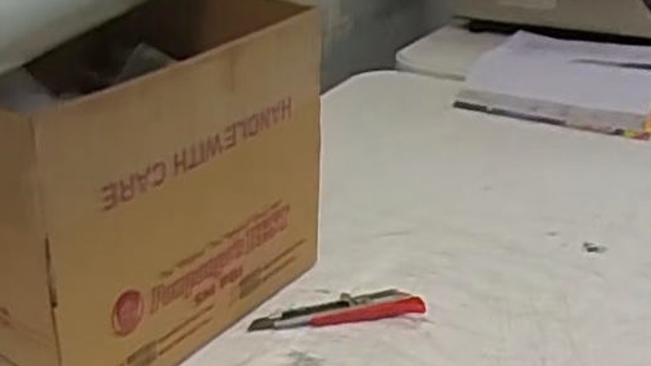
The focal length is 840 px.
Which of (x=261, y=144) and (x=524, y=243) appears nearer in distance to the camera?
(x=261, y=144)

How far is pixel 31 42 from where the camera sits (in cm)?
62.8

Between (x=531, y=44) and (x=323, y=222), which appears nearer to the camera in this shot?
(x=323, y=222)

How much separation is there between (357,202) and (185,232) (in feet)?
1.091

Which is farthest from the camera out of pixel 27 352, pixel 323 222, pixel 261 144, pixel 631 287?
pixel 323 222

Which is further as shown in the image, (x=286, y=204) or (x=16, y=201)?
(x=286, y=204)

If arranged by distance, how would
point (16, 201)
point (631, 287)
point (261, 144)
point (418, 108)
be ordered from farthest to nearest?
point (418, 108), point (631, 287), point (261, 144), point (16, 201)

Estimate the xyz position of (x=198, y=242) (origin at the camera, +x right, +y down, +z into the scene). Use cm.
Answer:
(-11.8, 5.5, 76.8)

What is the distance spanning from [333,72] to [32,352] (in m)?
1.006

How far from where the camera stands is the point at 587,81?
1.305 metres

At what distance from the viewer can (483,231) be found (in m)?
1.020

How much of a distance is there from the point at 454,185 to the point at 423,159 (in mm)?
79

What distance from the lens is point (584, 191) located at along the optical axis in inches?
42.54

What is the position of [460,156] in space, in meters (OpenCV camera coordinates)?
(0.186, -0.036, 1.181)

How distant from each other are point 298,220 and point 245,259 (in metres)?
0.087

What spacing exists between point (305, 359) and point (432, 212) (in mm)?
322

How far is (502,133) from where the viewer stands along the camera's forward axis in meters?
1.257

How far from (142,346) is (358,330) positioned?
22.3 centimetres

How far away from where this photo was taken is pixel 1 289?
2.093 feet

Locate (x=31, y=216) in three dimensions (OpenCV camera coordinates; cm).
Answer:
(-20.9, 2.4, 58.0)

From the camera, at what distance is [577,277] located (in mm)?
932

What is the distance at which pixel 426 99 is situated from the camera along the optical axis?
4.418 feet

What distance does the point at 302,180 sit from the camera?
85.2 centimetres
